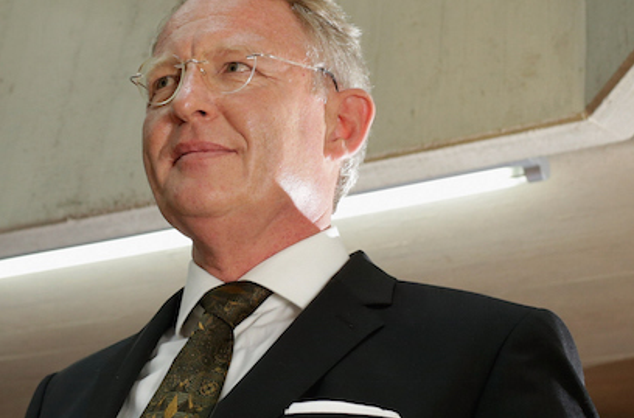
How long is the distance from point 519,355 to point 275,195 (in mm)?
420

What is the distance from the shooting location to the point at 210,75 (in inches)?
58.5

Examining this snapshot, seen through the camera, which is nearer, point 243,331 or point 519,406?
point 519,406

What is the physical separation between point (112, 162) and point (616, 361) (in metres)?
1.56

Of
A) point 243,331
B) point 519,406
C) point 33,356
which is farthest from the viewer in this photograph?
point 33,356

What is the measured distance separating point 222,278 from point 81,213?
1.19 m

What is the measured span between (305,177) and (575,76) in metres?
0.77

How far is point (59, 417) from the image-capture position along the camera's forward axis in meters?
1.41

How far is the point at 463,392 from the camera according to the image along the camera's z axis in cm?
111

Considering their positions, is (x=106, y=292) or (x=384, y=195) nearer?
(x=384, y=195)

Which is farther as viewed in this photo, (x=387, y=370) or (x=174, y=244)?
(x=174, y=244)

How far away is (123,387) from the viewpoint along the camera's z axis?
4.29 feet

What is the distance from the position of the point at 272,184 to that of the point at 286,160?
5cm

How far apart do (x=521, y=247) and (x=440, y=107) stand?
59cm

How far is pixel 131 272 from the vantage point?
9.45 feet

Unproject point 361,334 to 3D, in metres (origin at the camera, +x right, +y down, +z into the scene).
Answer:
(0.05, 0.13, 1.21)

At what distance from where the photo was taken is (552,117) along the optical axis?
6.71ft

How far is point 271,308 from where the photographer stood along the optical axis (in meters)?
1.32

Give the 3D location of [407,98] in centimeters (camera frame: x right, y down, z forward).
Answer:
(18, -22, 222)

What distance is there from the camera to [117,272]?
2.89m

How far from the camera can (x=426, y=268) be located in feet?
9.25

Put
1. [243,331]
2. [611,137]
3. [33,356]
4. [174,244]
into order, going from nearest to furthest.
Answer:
[243,331]
[611,137]
[174,244]
[33,356]

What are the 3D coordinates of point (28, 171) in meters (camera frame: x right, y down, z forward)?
(-0.69, -0.09, 2.67)
